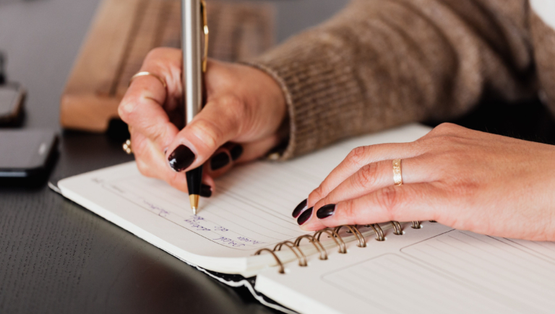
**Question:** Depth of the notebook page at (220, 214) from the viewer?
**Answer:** ~0.443 metres.

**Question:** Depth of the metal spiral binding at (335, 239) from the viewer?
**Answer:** ~0.394 metres.

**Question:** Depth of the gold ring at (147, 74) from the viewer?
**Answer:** ~0.481 metres.

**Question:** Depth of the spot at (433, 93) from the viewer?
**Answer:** ~0.624 metres.

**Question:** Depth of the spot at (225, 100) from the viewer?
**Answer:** ~0.479 metres.

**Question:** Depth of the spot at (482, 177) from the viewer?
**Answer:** ~0.399 metres.

